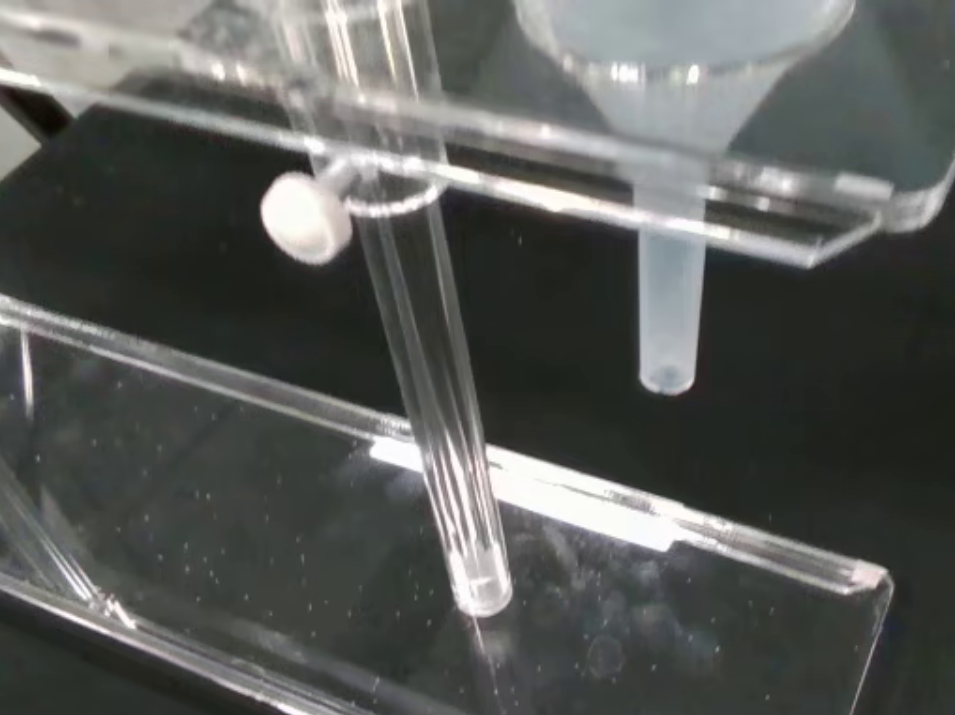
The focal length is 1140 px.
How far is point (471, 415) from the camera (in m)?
0.253
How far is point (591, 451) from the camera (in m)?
0.348
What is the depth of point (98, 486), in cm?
35.5
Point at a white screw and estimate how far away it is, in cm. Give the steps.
Position in the image: (310, 218)
Opposite edges: (304, 263), (309, 175)
Size in the image = √((309 − 304)² + (263 − 175)²) = 88 px
Actual size ≈ 1.4 cm
Distance from the camera = focal length × actual size ÷ size in the image = 1140 × 1.4 ÷ 88 = 18.1 cm
